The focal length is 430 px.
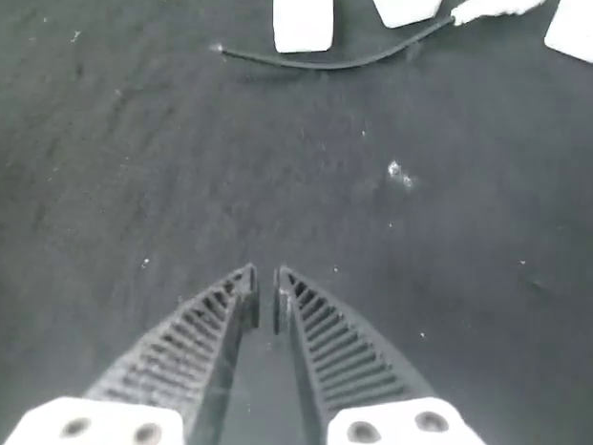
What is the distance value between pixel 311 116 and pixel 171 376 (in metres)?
0.157

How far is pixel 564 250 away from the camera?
194 millimetres

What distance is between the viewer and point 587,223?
197mm

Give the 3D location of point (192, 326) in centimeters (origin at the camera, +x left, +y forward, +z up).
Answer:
(2.4, 10.0, -2.4)

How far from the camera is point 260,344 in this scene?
18.9 cm

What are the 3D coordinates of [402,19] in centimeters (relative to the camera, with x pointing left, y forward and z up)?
(-5.5, 22.7, 10.6)

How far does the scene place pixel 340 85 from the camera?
0.220 meters

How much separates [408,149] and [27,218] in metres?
0.186

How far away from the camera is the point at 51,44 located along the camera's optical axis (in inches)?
9.09

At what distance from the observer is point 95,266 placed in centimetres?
20.0

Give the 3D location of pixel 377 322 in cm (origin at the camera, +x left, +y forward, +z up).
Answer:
(-3.5, 18.9, -4.3)

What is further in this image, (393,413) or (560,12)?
(560,12)

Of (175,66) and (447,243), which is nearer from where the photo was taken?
(447,243)

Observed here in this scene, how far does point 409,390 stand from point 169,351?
0.049m

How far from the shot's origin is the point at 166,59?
226mm

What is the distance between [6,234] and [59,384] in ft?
0.248

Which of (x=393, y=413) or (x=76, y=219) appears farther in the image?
(x=76, y=219)

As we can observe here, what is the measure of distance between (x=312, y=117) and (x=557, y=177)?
0.118 m

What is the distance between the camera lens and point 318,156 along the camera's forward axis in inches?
8.26

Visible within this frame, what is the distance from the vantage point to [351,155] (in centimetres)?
21.0

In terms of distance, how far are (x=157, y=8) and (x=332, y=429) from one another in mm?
236

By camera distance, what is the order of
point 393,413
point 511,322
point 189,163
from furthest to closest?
point 189,163
point 511,322
point 393,413

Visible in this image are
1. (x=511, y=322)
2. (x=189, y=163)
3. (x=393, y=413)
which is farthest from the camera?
(x=189, y=163)
